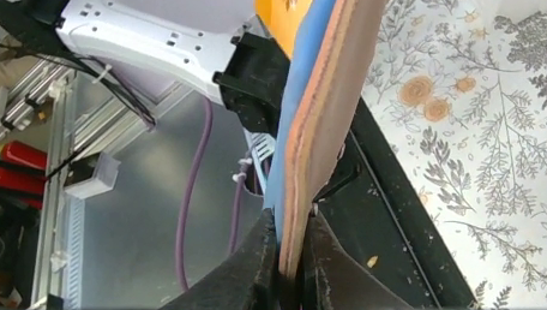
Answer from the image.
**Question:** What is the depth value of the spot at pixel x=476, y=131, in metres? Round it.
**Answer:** approx. 0.50 m

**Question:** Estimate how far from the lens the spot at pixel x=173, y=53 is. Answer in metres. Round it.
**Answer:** approx. 0.54 m

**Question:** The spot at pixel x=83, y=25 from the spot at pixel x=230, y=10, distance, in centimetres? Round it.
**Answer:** approx. 34 cm

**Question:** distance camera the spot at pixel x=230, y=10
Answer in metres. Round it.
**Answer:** approx. 0.85 m

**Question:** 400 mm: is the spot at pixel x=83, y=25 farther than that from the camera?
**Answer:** yes

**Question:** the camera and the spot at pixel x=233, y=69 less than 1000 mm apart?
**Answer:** yes

